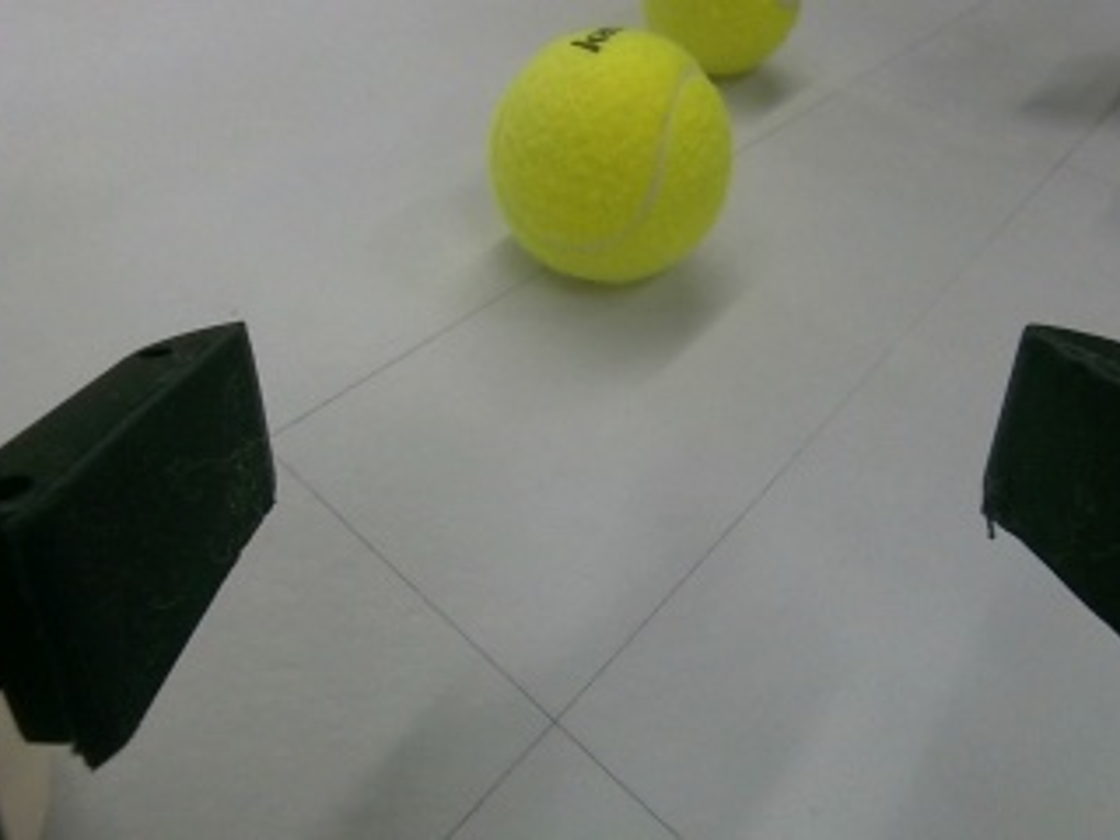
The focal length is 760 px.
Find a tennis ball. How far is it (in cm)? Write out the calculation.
Position in the image: (610, 141)
Opposite edges: (491, 155), (729, 155)
Size in the image = 729 - 491 = 238 px
Physical size ~ 6.1 cm
Distance = focal length * physical size / size in the image = 760 * 6.1 / 238 = 19.5 cm
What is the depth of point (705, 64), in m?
0.309
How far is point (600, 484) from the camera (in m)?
0.173
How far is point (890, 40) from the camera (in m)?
0.382
